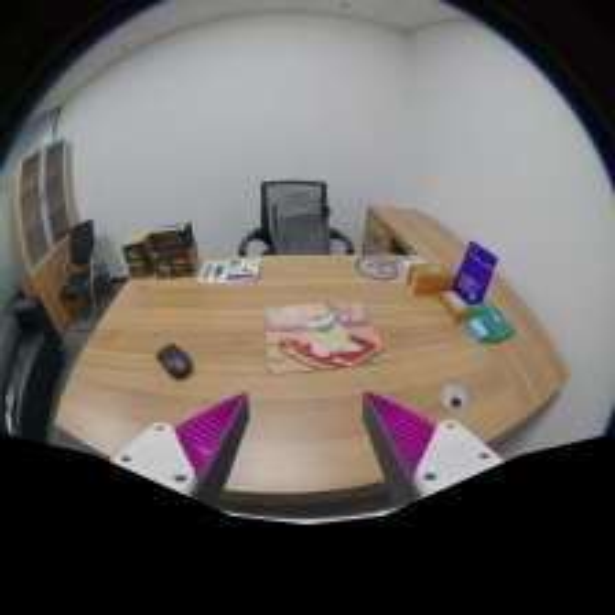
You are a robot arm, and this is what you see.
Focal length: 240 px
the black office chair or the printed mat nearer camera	The printed mat
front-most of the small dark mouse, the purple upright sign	The small dark mouse
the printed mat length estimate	26.6 centimetres
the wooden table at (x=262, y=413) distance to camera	39.7 centimetres
